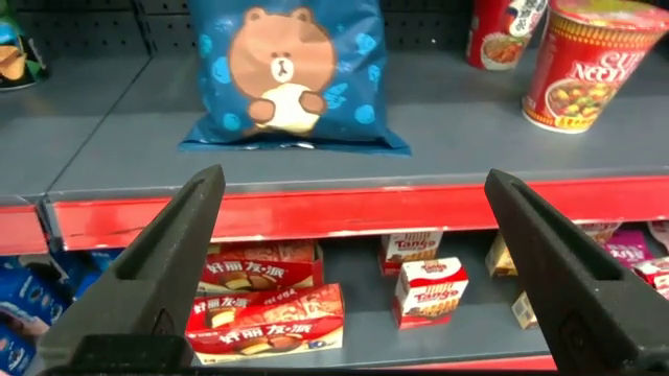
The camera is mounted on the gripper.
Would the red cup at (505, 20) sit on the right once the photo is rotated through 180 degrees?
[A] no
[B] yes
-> [A]
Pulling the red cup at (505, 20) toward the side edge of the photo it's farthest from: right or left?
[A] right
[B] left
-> [B]
